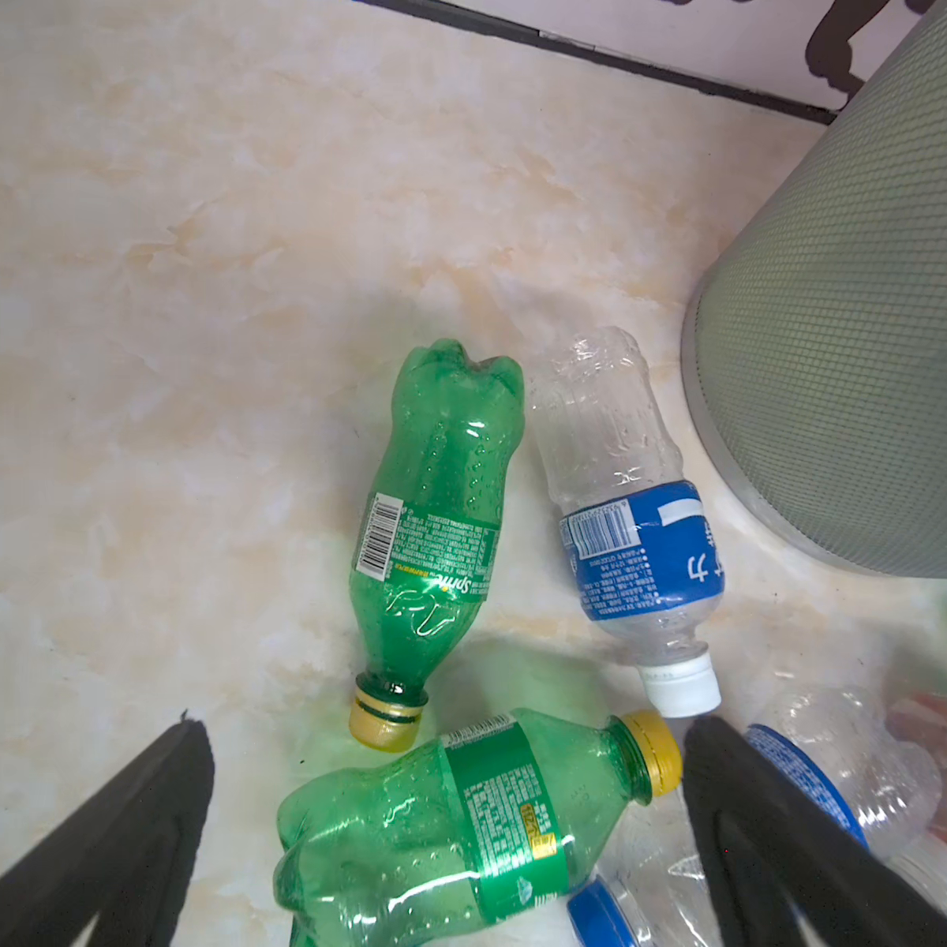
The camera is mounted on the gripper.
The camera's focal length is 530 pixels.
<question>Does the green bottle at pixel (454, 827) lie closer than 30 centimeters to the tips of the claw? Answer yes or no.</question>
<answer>yes</answer>
